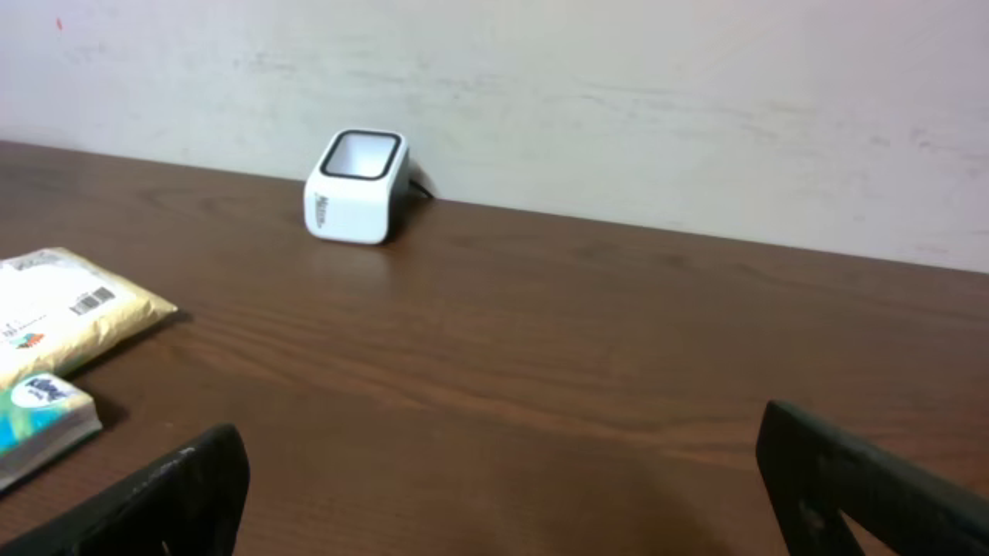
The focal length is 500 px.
Suppose the arm on whichever side of the frame is closer handles the small barcode seen at <101, 295>. Is that the right-side arm? Answer in JSON.
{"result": "no"}
If the image were mirrored left to right before planning, on which side, right or left, would the small barcode seen at <101, 295> appear? Answer in JSON.
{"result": "right"}
If you read the image row by row starting at the top edge, which of the small blue-green packet seen at <50, 417> or the small barcode seen at <101, 295> comes up first? Answer in JSON.
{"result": "the small barcode"}
